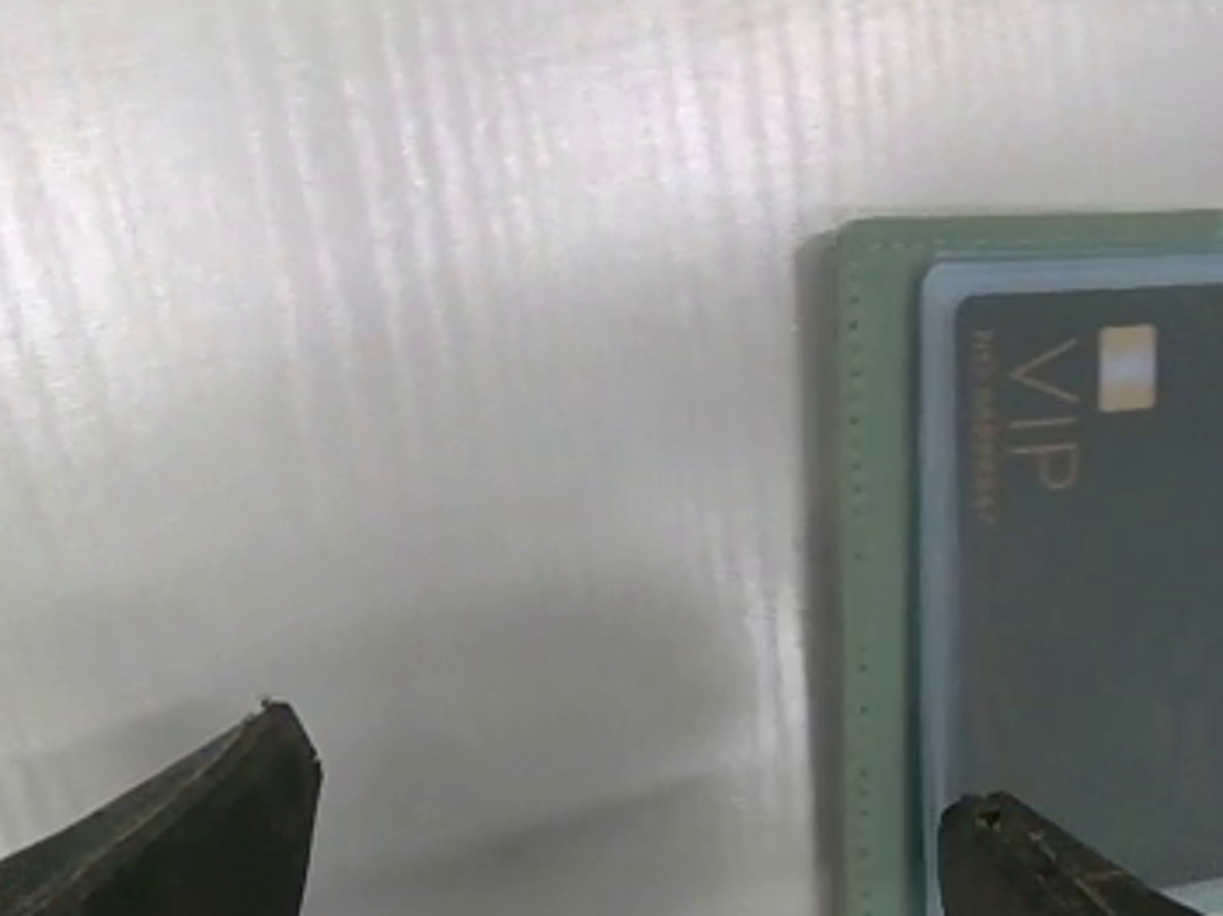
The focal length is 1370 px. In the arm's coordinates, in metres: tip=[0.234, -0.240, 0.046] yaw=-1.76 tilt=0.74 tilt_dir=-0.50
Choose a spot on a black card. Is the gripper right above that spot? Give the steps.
Black card: pixel (1127, 412)
Spot straight below the gripper: (560, 753)
Offset right in the image ≈ 0.073 m
Offset up in the image ≈ 0.044 m
Image right, in the arm's axes = (cos(yaw), sin(yaw)) = (cos(-1.76), sin(-1.76)) = (-0.188, -0.982)
Image up, in the arm's axes = (-sin(yaw), cos(yaw)) = (0.982, -0.188)
Move = offset right × image right + offset up × image up = 0.073 × (-0.188, -0.982) + 0.044 × (0.982, -0.188) = (0.029, -0.080) m
New position = tip + move = (0.234, -0.240) + (0.029, -0.080) = (0.263, -0.320) m
Distance to move = √(0.029² + (-0.080)²) = 0.085 m
Lined up (within 0.02 m)? 0.085 ≥ 0.02, so no
